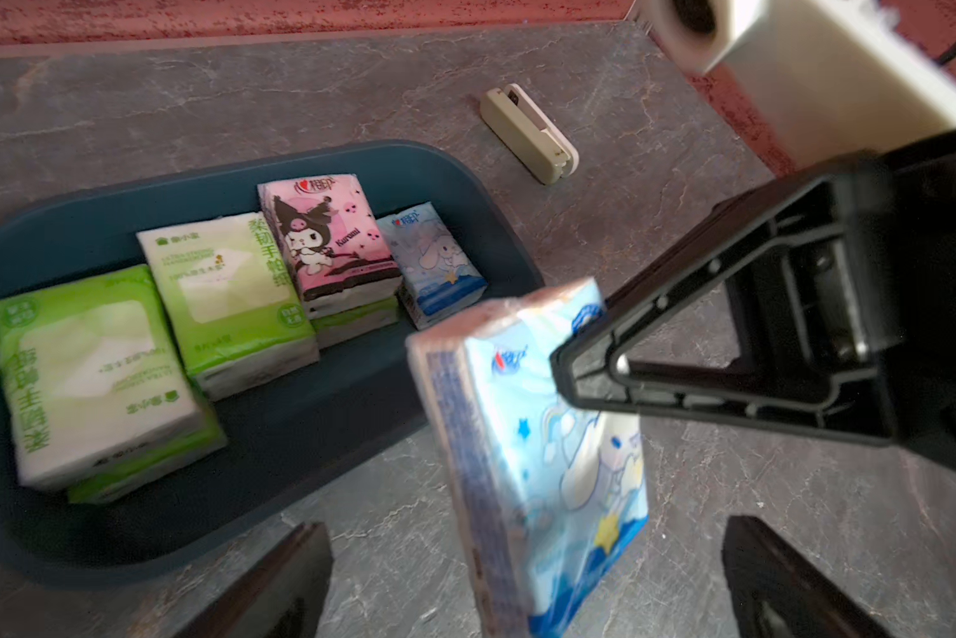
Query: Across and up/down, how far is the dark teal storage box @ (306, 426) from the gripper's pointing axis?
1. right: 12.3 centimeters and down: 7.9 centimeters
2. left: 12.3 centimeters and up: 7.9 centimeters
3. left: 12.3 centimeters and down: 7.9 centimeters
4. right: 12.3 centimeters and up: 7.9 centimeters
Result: 3.
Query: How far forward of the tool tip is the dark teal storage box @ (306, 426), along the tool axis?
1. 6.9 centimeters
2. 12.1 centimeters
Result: 2.
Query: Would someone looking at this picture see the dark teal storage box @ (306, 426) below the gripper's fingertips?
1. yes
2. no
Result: 2.
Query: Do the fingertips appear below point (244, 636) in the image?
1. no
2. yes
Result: 1.
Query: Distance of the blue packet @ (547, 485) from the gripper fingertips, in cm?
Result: 1.2 centimeters
